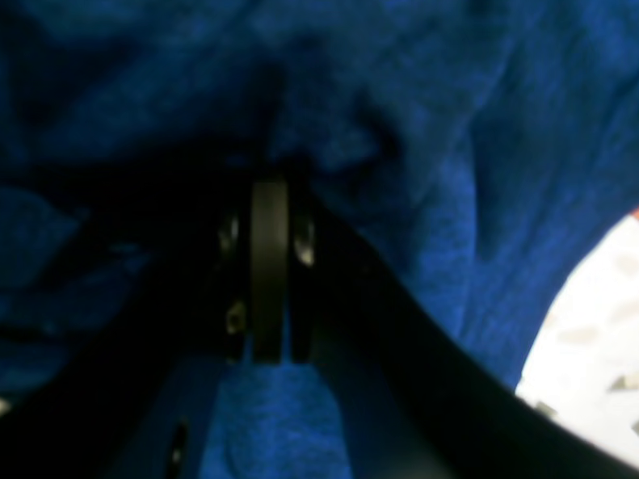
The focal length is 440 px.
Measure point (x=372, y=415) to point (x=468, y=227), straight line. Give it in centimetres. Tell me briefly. The estimated distance from point (x=468, y=227) to point (x=372, y=415) is 5.9 cm.
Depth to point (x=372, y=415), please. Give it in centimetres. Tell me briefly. From where the picture was taken, point (x=372, y=415) is about 6.8 cm away.
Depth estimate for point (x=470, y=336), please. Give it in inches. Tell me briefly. The distance from the camera to point (x=470, y=336) is 5.1 in.
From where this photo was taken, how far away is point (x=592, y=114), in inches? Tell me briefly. Looking through the camera, point (x=592, y=114) is about 4.6 in away.
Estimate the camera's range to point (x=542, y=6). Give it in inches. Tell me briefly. In this image, the depth of point (x=542, y=6) is roughly 4.0 in.
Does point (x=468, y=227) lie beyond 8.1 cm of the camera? yes
